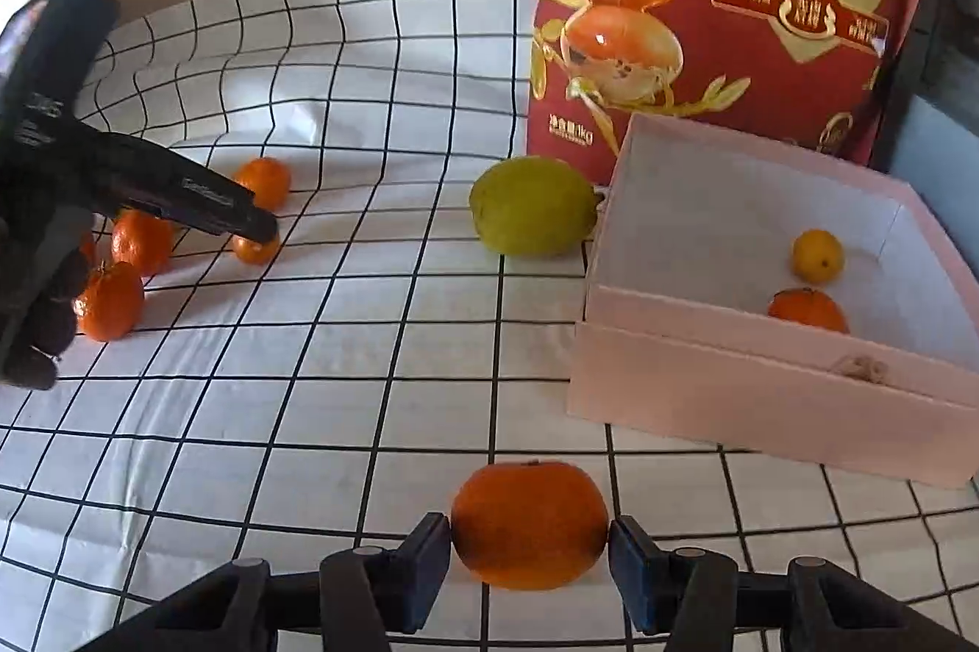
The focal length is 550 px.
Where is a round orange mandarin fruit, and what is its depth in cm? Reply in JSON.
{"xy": [528, 525], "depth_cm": 11.9}
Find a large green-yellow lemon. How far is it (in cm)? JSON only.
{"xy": [534, 206], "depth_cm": 26.9}
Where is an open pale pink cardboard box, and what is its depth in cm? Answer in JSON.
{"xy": [777, 402], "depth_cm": 19.3}
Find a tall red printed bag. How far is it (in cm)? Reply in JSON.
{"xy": [727, 12], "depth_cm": 25.3}
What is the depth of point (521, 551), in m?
0.120
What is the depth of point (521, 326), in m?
0.267
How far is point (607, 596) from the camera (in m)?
0.176
